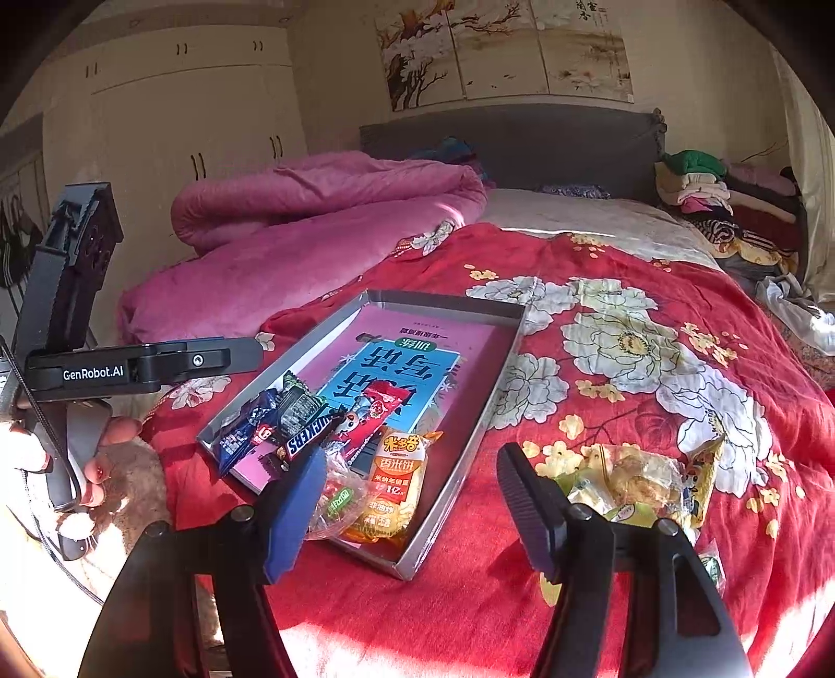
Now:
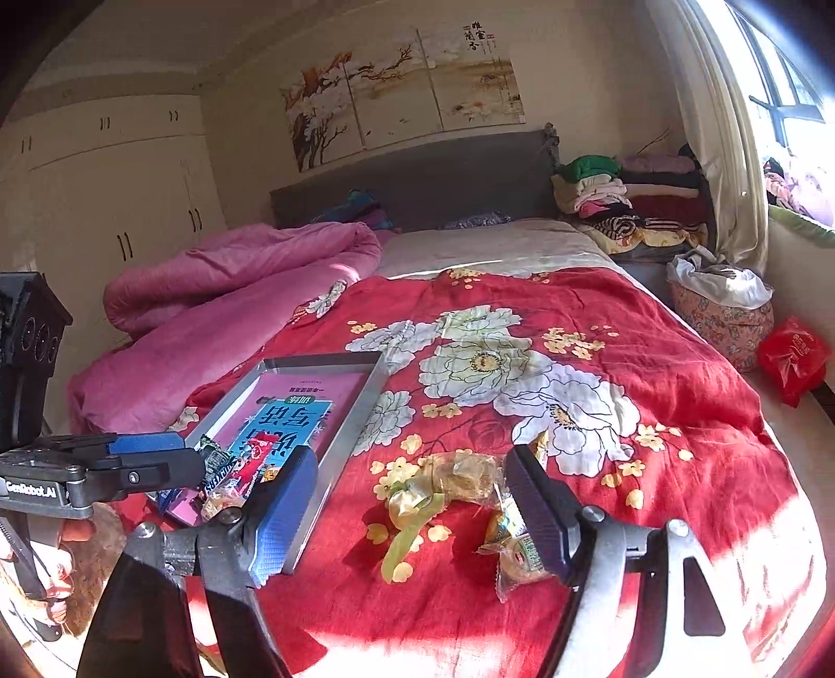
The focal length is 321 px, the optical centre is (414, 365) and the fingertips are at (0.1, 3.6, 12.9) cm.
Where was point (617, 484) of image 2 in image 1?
[759, 510]
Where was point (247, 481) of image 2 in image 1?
[354, 446]
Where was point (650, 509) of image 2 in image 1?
[776, 542]
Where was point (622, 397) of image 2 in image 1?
[762, 417]
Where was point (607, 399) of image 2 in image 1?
[750, 417]
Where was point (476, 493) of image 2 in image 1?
[659, 502]
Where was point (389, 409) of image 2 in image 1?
[534, 376]
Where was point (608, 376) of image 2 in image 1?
[751, 392]
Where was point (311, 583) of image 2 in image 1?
[443, 598]
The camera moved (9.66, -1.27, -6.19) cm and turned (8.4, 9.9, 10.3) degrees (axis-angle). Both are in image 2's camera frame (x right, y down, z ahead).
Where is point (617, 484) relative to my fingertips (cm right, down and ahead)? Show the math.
Match in image 1: (759, 510)
Lens distortion: too large to triangulate
Depth ≈ 20.0 cm
Right of the camera ≈ 15.8 cm
Down from the camera ≈ 9.3 cm
From the fingertips = (right, down, depth) − fingertips = (15.8, 9.3, 20.0) − (0.1, 3.6, 12.9) = (15.7, 5.7, 7.1) cm
Would the fingertips close on that exact spot? no
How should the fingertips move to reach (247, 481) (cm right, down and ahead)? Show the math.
Match in image 1: (354, 446)
Lens distortion: too large to triangulate
Depth ≈ 26.2 cm
Right of the camera ≈ -15.9 cm
Down from the camera ≈ 11.1 cm
From the fingertips = (right, down, depth) − fingertips = (-15.9, 11.1, 26.2) − (0.1, 3.6, 12.9) = (-16.0, 7.5, 13.3) cm
Would the fingertips close on that exact spot? no
